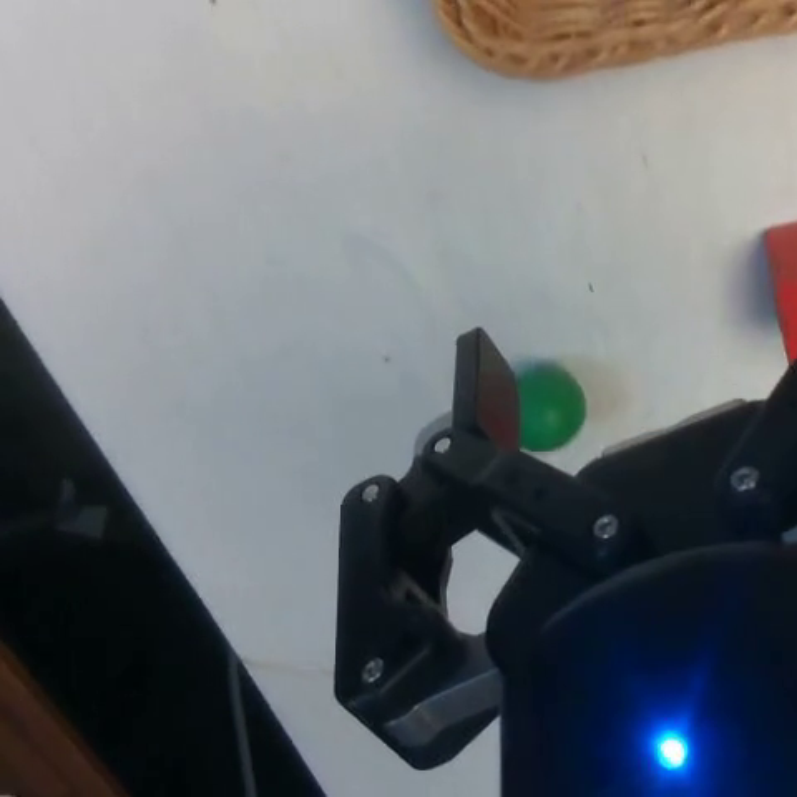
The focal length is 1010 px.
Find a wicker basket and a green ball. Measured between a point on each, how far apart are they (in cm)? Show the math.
Wicker basket: at (664, 32), depth ≈ 35.0 cm
Green ball: at (552, 405), depth ≈ 48.5 cm
Offset in the image plane ≈ 13.2 cm
Depth offset = 48.5 − 35.0 = 13.5 cm
Distance = √(offset in the image plane² + depth offset²) = √(13.2² + 13.5²) = 18.9 cm
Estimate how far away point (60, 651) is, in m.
1.410
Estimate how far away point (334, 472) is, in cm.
57.0
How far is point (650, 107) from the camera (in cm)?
42.7
